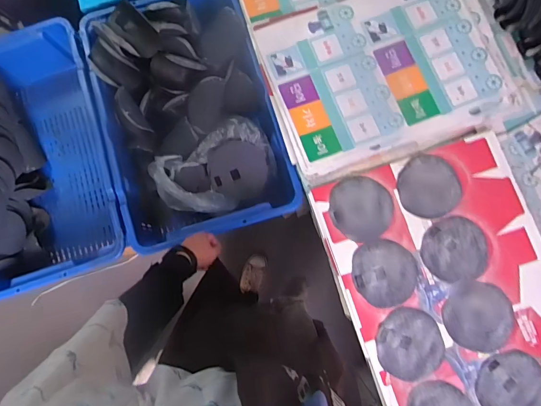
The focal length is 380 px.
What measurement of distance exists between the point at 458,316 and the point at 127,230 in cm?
82.6

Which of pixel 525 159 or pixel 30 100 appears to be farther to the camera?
pixel 30 100

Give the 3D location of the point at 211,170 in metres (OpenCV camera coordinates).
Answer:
(-0.157, -0.089, 1.006)

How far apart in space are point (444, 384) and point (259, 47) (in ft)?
3.043

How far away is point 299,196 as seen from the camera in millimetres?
940

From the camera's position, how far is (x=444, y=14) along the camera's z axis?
1.008 meters

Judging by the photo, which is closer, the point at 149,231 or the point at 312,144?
the point at 312,144

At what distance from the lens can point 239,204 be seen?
3.408ft

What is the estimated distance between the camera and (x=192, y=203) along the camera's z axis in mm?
954

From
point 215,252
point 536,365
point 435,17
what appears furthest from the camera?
point 435,17

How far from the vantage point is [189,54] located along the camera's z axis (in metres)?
0.952

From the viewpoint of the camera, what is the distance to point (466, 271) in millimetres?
905

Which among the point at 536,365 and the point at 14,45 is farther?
the point at 14,45

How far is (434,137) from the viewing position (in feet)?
3.155

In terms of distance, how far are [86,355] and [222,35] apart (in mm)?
907

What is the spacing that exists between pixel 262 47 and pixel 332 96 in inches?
8.84

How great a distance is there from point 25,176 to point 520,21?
138.1 cm

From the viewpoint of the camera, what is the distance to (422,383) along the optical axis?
88.0 centimetres

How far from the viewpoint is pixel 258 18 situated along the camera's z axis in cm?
100.6

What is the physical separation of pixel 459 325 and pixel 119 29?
3.603 ft

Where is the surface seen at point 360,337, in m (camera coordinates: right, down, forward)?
(0.208, 0.311, 0.893)

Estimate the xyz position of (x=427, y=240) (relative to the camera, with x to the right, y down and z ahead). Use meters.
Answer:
(0.375, 0.088, 0.915)

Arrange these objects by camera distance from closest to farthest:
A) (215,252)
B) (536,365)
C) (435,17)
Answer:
(215,252)
(536,365)
(435,17)
